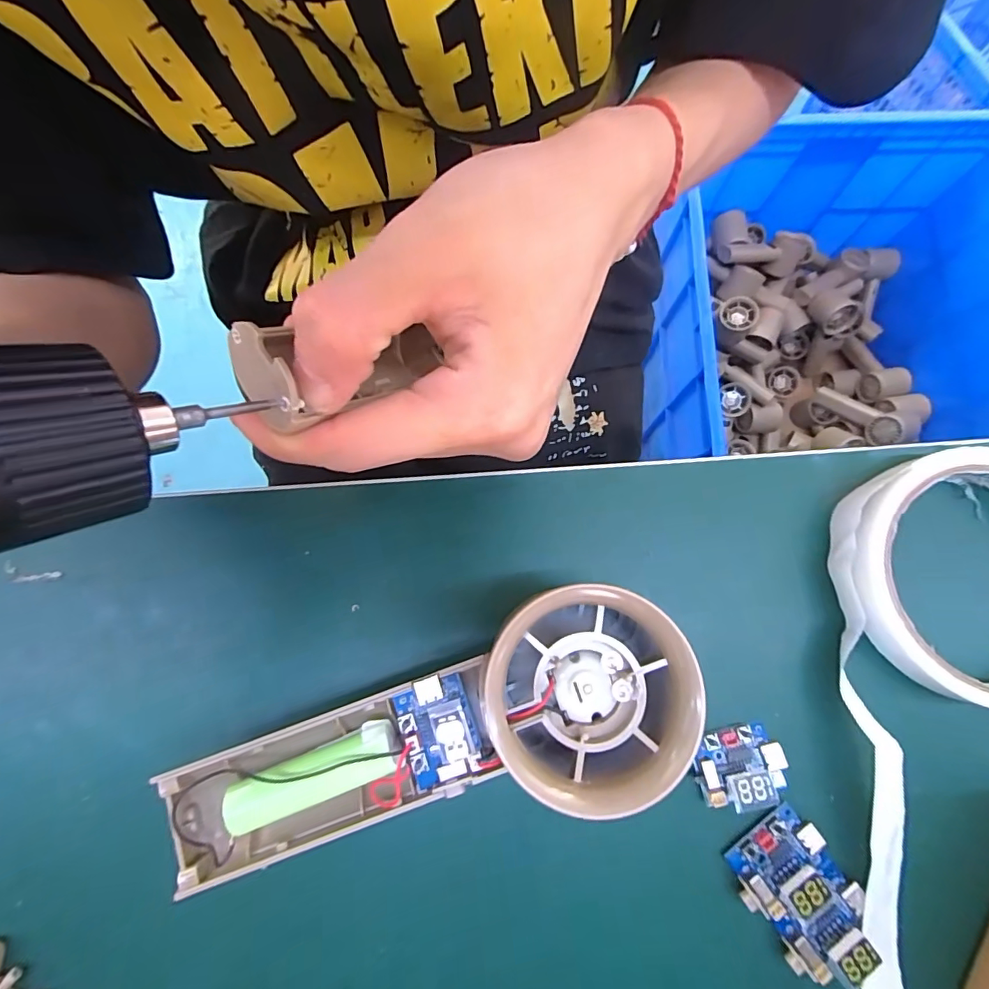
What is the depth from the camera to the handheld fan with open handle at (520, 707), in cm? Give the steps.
Edges: (151, 783), (702, 682)
Physical size across the view ≈ 17.4 cm
Size in pixels = √((702 - 151)² + (783 - 682)²) = 560 px
Focal length ≈ 480 px
Distance from the camera = focal length × physical size / size in pixels = 480 × 17.4 / 560 = 14.9 cm
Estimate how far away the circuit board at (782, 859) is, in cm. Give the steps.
Edges: (786, 802), (828, 882)
Physical size across the view ≈ 3.0 cm
Size in pixels = √((828 - 786)² + (882 - 802)²) = 90 px
Distance from the camera = focal length × physical size / size in pixels = 480 × 3.0 / 90 = 16.0 cm
